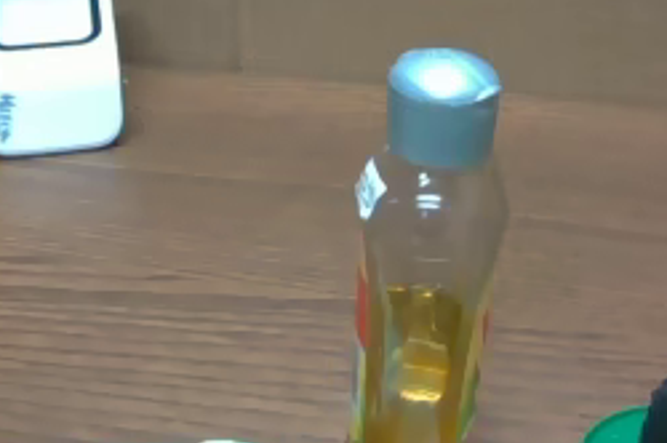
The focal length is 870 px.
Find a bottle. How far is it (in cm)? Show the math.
Pixel: (430, 190)
Edge pixels: (359, 284), (490, 291)
Apparent size = sqrt((490 - 359)^2 + (291 - 284)^2) = 131 px
Real size ≈ 3.7 cm
Distance from the camera = focal length * real size / apparent size = 870 * 3.7 / 131 = 24.6 cm
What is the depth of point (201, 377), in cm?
36.2
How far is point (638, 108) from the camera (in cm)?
58.3
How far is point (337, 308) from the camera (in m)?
0.400
